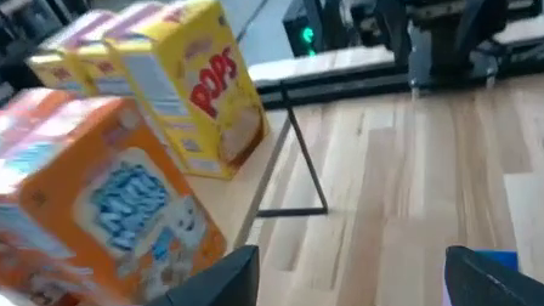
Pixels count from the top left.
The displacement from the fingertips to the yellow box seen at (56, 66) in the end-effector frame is 21 cm left, 5 cm up and 21 cm forward.
